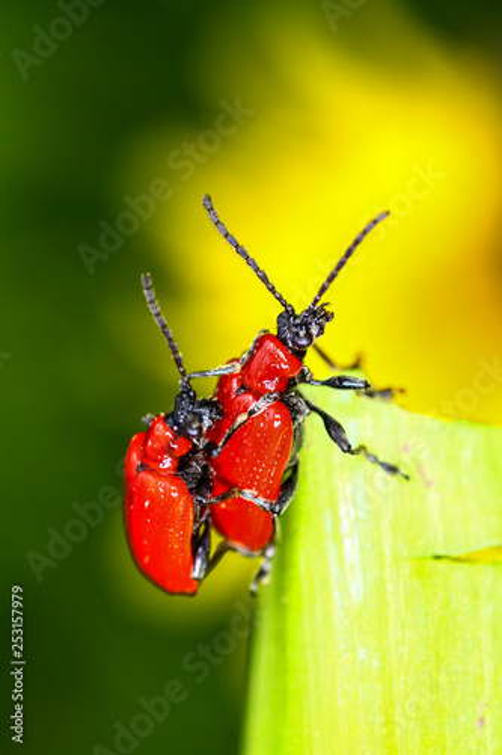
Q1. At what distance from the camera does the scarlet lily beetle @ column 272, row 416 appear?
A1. 1.5 inches.

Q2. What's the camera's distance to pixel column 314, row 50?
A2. 2.0 inches.

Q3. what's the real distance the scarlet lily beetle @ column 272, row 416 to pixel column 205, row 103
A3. 0.6 inches.

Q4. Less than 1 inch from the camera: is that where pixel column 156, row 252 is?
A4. No.

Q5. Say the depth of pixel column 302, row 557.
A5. 1.3 inches.

